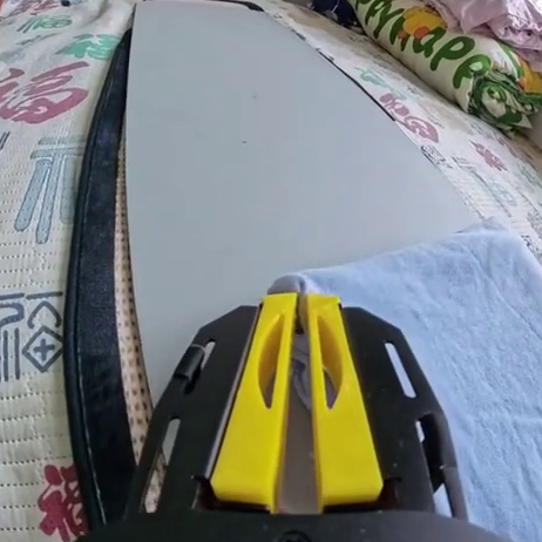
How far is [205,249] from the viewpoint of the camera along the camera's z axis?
40.7 cm

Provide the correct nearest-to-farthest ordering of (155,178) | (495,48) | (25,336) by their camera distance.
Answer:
(25,336) → (155,178) → (495,48)

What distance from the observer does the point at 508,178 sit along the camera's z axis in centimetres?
104.8

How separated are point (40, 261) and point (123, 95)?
0.44m

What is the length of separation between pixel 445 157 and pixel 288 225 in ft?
2.38

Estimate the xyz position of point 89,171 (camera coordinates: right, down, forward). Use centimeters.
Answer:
(-28.4, -15.5, 46.6)

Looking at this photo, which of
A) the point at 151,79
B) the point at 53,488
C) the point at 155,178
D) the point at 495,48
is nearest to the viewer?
the point at 53,488

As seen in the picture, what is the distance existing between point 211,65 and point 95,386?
84.4 cm

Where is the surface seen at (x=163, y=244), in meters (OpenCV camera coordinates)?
(-0.132, -0.033, 0.399)

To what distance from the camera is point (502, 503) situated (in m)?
0.27

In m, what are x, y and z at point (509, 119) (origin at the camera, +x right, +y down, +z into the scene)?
(1.493, -1.000, 1.643)

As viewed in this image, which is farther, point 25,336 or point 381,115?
point 381,115

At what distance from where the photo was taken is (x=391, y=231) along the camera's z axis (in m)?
0.51

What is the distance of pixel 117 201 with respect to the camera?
1.450ft

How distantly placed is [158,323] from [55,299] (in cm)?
13.6

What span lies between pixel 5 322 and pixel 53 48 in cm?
95.4

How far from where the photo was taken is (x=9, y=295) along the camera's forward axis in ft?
1.07

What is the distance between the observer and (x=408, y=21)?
1.61m

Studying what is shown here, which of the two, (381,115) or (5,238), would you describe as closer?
(5,238)

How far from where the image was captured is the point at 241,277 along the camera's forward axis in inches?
15.28

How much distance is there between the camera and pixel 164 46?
2.754ft

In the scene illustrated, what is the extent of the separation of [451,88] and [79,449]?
6.843 feet

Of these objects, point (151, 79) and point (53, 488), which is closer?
point (53, 488)
